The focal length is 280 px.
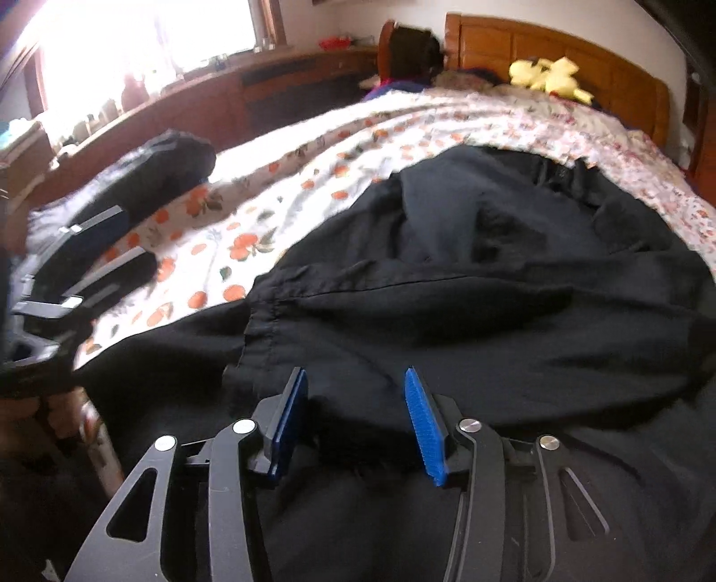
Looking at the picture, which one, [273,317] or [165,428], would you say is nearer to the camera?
[165,428]

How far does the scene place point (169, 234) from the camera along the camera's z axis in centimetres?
28.6

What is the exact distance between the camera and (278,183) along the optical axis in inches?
13.37

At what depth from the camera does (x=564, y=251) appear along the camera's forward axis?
19.6 cm

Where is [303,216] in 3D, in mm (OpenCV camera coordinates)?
(-59, -94, 278)

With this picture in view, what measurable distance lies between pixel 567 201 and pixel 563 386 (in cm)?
26.1

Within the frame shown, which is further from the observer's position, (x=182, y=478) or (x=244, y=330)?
(x=244, y=330)

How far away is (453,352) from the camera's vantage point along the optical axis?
5.54 inches

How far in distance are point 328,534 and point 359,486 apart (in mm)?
29

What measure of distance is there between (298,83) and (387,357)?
1.49 m

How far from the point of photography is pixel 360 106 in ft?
2.35

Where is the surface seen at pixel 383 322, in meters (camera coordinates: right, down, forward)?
(0.013, 0.010, 0.153)

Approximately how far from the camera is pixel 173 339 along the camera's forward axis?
0.488ft

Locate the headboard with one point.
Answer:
(537, 45)

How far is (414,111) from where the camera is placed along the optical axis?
0.53 metres

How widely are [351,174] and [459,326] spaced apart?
0.27m

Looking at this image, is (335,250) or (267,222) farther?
(267,222)

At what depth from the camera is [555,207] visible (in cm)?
24.0
